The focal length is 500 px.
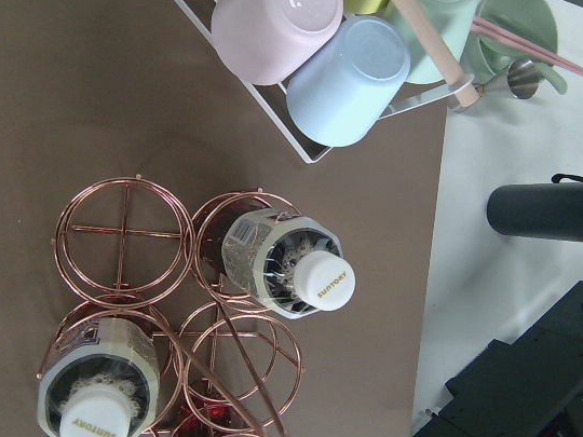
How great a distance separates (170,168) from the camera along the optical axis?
0.450 m

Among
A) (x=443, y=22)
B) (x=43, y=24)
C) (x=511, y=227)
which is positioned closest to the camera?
(x=443, y=22)

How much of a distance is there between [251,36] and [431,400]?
0.542 meters

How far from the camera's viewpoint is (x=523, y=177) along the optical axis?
715 millimetres

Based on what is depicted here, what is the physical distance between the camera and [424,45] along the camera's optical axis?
1.111ft

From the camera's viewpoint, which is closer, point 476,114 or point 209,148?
point 209,148

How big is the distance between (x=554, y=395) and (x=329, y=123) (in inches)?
16.69

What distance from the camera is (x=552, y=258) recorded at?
739 millimetres

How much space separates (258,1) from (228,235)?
0.156 metres

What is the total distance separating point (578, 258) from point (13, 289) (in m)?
0.748

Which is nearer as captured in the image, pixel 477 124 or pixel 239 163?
pixel 239 163

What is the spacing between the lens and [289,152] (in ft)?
1.599

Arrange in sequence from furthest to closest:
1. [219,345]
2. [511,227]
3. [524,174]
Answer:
1. [524,174]
2. [511,227]
3. [219,345]

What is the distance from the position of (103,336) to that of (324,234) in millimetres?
141

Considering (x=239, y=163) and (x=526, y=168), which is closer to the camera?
(x=239, y=163)

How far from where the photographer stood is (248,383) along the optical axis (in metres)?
0.482

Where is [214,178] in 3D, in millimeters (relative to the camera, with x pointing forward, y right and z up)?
(463, -71, 37)

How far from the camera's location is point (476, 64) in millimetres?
640

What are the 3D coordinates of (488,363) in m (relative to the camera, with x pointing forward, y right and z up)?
(0.672, 0.266, -0.195)

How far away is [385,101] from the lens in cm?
35.3

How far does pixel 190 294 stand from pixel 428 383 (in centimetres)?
37.8

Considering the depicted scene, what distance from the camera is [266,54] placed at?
343 millimetres

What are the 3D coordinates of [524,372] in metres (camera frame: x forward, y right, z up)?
(0.619, 0.290, -0.193)
